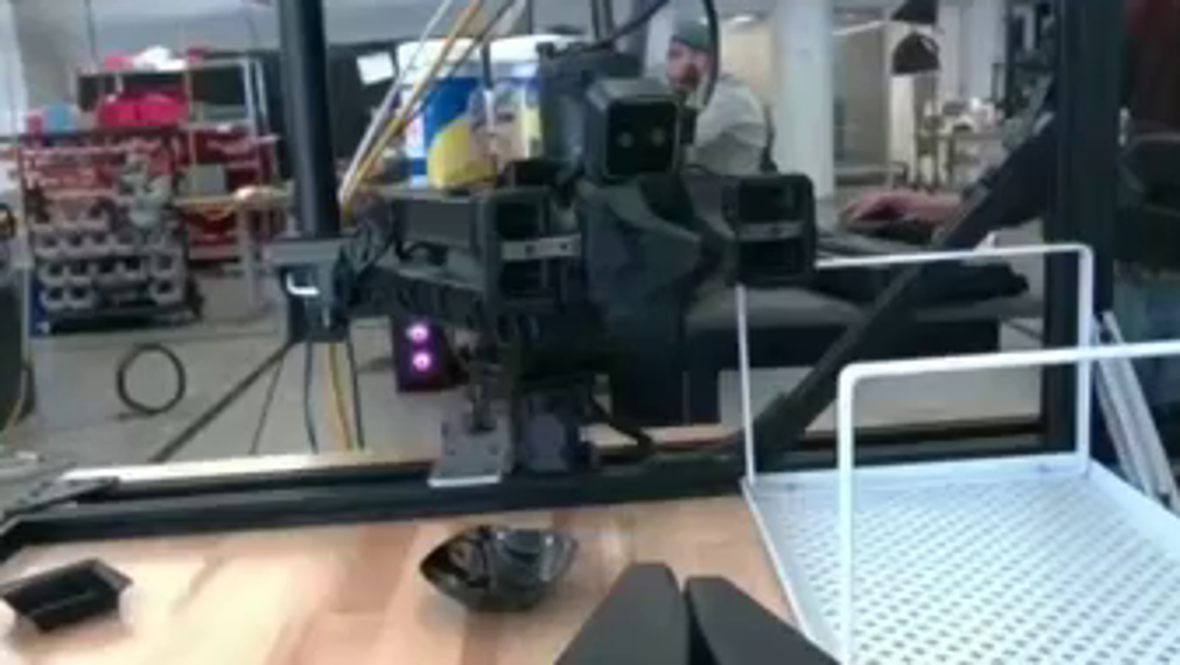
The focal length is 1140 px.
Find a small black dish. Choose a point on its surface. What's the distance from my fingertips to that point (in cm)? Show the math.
Where the fingertips would meet: pixel (696, 621), depth: about 11.0 cm
Small black dish: pixel (491, 568), depth: about 54.9 cm
Ahead = object depth - fingertip depth = 54.9 - 11.0 = 43.9 cm
Right of the fingertips: about -5.8 cm
Down from the fingertips: about 5.1 cm
Straight-line distance = sqrt(ahead^2 + right^2 + down^2) = sqrt(43.9^2 + (-5.8)^2 + 5.1^2) = 44.6 cm
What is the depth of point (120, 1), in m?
4.270
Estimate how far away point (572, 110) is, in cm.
57.7
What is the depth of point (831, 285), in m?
0.776
